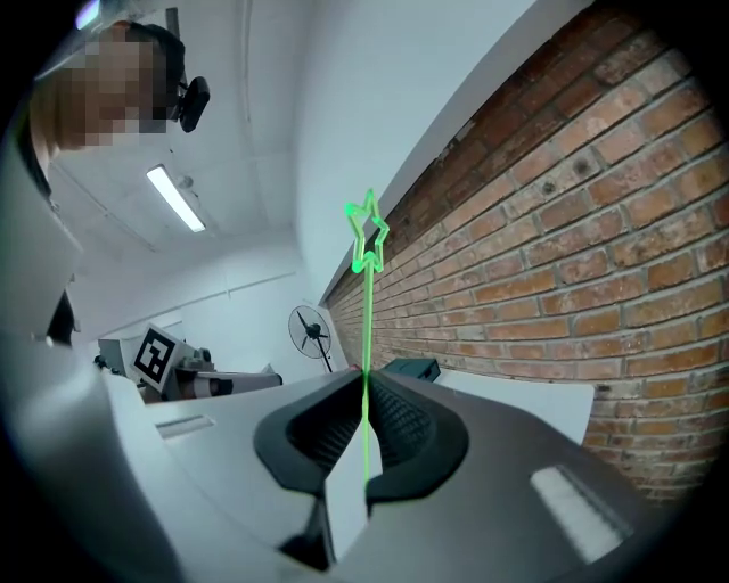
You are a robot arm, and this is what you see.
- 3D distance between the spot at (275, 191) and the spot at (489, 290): 275.0cm.
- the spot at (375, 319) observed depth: 118.1cm.
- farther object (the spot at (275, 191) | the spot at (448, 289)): The spot at (275, 191).
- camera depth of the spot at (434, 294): 62.3cm.
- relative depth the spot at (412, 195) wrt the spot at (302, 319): -168.9cm.
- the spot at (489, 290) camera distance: 42.2cm.
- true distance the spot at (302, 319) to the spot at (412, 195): 213.2cm.
